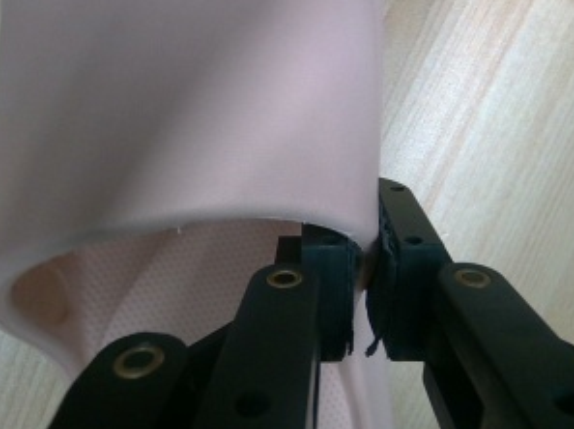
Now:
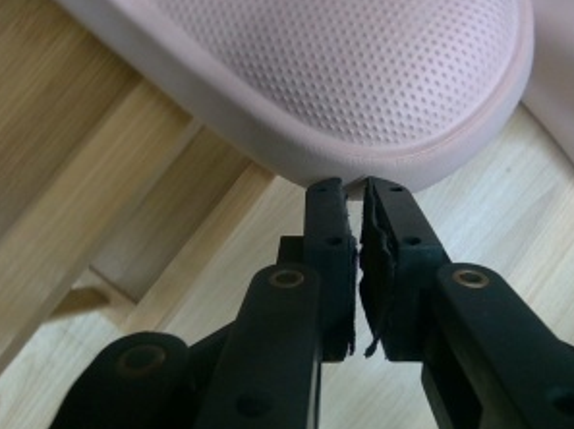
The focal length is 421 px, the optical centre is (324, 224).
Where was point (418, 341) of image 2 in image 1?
on the gripper
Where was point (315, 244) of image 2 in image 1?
on the gripper
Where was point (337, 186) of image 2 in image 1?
moved
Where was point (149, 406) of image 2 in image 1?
on the gripper
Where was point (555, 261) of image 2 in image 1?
[477, 92]
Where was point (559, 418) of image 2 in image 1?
on the gripper
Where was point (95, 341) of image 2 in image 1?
out of view
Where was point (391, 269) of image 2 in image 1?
on the gripper
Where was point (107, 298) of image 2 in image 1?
out of view
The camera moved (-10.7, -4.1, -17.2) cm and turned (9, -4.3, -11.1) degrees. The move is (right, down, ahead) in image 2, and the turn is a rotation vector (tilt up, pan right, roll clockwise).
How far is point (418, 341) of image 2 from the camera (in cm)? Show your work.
Same point in image 1: it moves with the camera, so can't triangulate
Estimated depth: about 9.0 cm
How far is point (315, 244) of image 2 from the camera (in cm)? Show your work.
Same point in image 1: it moves with the camera, so can't triangulate
Estimated depth: about 8.9 cm
